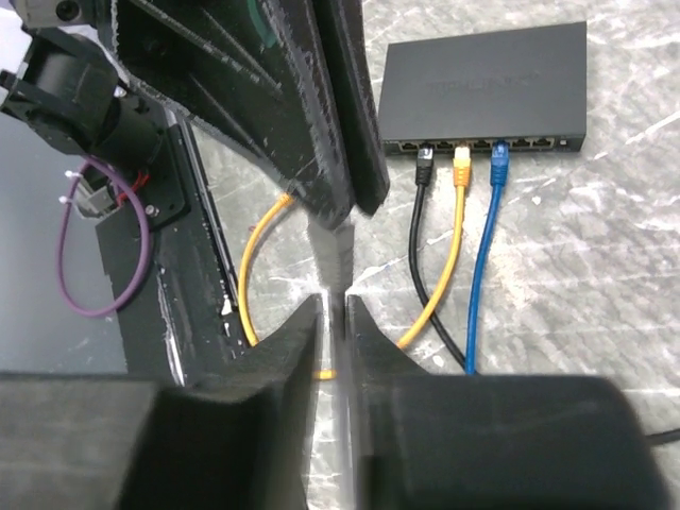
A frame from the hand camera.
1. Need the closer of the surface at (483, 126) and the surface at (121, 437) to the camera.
the surface at (121, 437)
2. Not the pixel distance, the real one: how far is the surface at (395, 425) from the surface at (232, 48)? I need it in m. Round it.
~0.10m
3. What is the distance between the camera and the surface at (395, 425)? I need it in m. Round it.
~0.03m
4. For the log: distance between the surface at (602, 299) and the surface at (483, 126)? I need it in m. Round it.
~0.15m
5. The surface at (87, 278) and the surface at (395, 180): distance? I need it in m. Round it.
~0.34m
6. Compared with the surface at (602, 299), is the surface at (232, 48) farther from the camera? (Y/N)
N
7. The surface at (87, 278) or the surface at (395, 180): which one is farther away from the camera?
the surface at (87, 278)
